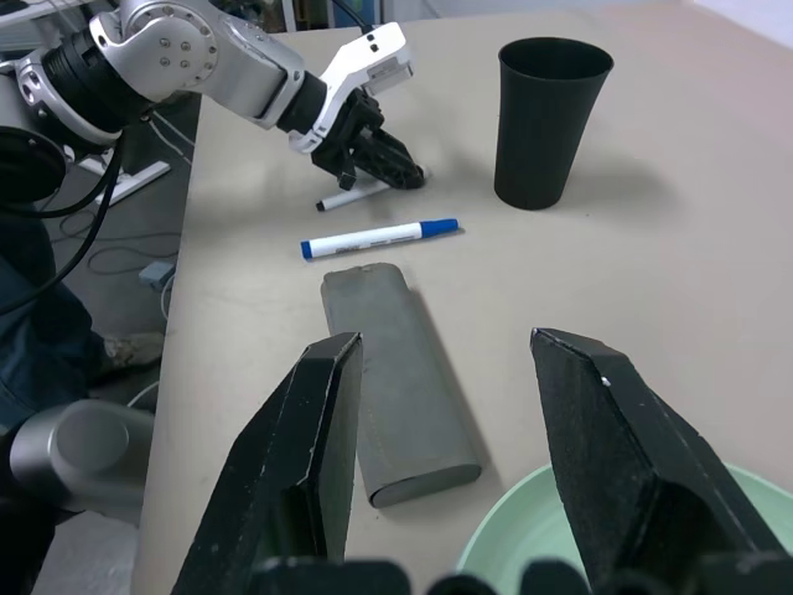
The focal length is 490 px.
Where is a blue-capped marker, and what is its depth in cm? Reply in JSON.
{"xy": [359, 241], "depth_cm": 37.5}
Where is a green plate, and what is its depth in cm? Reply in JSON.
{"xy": [527, 527], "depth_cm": 22.9}
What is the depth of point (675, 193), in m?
0.415
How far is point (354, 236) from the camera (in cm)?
37.5
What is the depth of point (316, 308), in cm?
34.2
